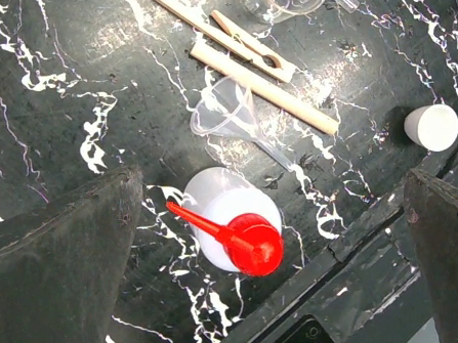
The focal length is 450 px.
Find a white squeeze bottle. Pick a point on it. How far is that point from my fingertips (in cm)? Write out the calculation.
Where the fingertips would meet: at (270, 174), depth ≈ 14.9 cm
White squeeze bottle: at (230, 212), depth ≈ 28.9 cm
Ahead = object depth - fingertip depth = 28.9 - 14.9 = 14.0 cm
Right of the fingertips ≈ -2.9 cm
Down from the fingertips ≈ 4.1 cm
Straight-line distance = √(ahead² + right² + down²) = √(14.0² + (-2.9)² + 4.1²) = 14.9 cm
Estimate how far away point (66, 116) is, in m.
0.352
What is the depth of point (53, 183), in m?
0.353
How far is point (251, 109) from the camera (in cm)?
38.5
